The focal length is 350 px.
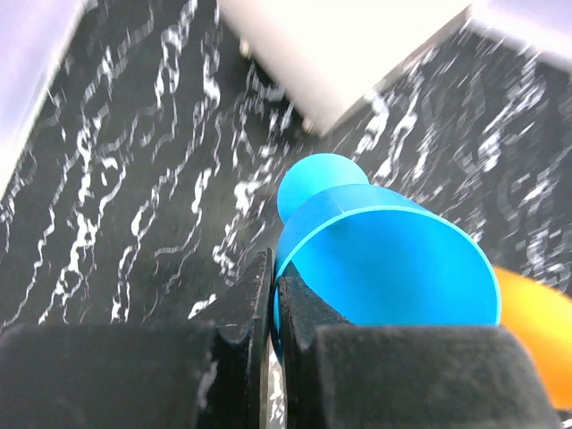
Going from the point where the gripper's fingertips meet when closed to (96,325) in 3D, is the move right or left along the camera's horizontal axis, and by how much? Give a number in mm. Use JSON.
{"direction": "left", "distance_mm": 16}

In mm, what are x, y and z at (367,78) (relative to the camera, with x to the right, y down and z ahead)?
(64, -101, 253)

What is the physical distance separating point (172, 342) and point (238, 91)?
44.2cm

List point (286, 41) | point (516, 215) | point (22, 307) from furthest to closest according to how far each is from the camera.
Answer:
point (516, 215) → point (22, 307) → point (286, 41)

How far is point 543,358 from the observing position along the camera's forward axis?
0.191 m

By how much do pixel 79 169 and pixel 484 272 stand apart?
0.420 meters

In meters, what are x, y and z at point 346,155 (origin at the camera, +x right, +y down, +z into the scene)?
(0.086, -0.079, 0.452)

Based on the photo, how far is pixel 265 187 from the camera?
1.420 ft

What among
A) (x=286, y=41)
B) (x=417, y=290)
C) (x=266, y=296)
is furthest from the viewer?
(x=286, y=41)

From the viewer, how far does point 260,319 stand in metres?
0.080

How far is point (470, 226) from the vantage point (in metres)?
0.469

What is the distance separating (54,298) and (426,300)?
39.6cm

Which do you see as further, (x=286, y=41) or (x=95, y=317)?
(x=95, y=317)

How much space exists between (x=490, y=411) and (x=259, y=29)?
0.332m

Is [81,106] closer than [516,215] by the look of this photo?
Yes

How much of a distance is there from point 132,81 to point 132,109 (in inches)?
1.37

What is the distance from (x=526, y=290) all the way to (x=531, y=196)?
33.2 centimetres

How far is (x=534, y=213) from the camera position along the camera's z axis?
0.486 meters

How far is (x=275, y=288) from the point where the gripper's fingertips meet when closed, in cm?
2.7

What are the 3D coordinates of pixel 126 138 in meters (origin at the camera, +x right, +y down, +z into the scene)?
(-0.182, -0.094, 0.414)

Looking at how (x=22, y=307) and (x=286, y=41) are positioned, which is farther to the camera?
(x=22, y=307)

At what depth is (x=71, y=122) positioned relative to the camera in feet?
1.333

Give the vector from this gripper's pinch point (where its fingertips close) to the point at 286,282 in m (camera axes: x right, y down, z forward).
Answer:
(0.004, 0.001, -0.042)

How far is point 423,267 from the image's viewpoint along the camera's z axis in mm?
159

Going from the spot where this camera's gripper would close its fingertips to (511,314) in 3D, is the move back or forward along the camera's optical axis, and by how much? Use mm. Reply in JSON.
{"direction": "forward", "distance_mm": 68}

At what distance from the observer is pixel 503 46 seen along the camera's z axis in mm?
505

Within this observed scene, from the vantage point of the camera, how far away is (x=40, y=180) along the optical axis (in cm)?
39.6
